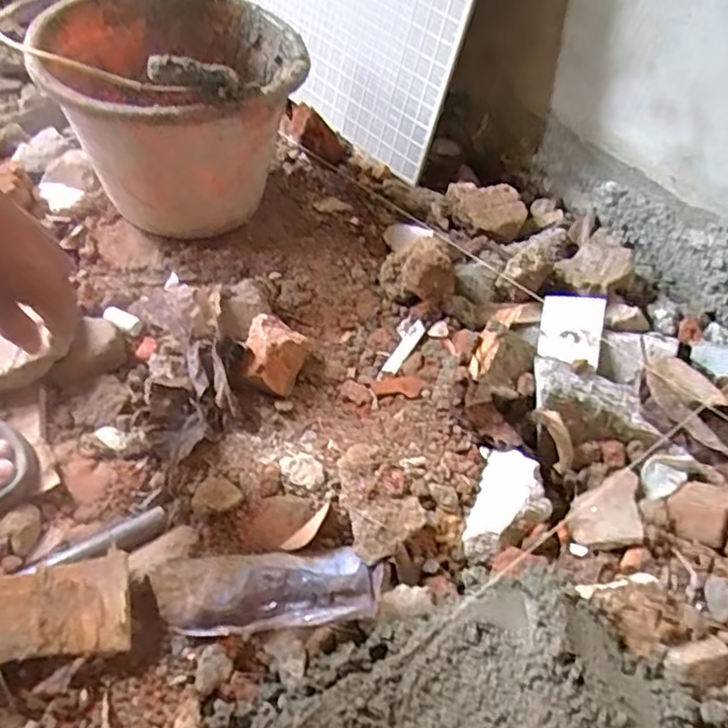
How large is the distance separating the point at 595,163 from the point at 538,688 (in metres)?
0.631

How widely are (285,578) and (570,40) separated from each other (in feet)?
2.405

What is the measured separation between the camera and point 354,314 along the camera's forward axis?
27.43 inches

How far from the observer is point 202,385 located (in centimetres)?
57.6

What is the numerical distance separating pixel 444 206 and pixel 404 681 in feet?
1.957

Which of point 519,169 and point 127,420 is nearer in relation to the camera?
point 127,420

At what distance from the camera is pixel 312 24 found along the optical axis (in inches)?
35.52

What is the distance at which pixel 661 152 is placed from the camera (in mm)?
737

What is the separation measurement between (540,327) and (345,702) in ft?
1.529

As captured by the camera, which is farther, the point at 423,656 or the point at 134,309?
the point at 134,309

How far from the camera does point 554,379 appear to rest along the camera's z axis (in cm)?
60.3

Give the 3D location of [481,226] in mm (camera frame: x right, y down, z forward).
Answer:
(152, -176, 803)

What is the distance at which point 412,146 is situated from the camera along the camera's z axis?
84.6 cm

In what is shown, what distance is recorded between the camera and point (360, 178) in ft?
2.825

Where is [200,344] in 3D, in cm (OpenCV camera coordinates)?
(-15.8, -1.8, 60.3)

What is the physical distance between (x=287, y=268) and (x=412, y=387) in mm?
240

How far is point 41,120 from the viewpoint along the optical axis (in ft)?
3.232

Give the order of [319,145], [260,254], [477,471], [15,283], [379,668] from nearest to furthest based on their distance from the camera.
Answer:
[379,668]
[15,283]
[477,471]
[260,254]
[319,145]

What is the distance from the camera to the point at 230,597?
0.464 meters

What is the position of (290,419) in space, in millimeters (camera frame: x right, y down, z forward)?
(-70, 54, 586)

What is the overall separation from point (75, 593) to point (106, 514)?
0.081 metres

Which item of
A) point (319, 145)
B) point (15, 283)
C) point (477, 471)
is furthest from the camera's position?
point (319, 145)

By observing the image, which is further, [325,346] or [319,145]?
[319,145]
